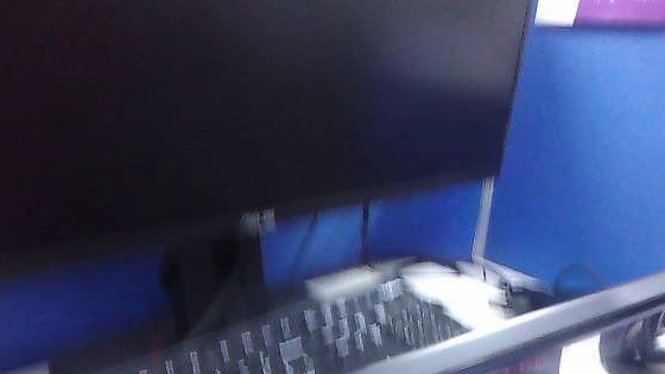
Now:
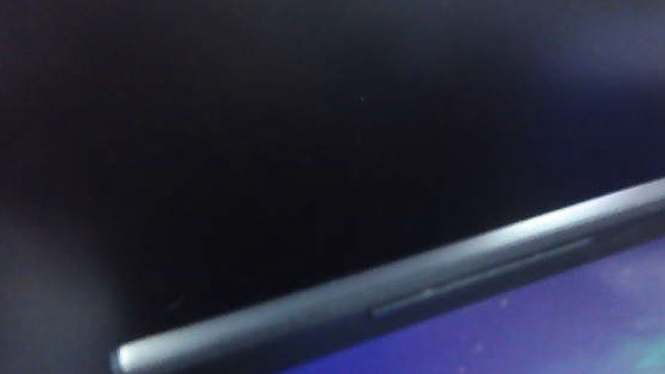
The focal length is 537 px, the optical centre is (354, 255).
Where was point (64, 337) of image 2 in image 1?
out of view
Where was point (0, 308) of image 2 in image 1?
out of view
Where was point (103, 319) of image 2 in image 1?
out of view
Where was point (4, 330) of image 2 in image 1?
out of view
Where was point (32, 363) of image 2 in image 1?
out of view
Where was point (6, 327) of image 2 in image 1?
out of view
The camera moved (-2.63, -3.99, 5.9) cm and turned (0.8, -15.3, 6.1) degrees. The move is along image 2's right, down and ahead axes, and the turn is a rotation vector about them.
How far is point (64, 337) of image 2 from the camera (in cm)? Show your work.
Same point in image 1: out of view, so can't triangulate
Depth by eye ≈ 24.1 cm
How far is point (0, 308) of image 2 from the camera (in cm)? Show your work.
Same point in image 1: out of view, so can't triangulate
Depth by eye ≈ 22.6 cm
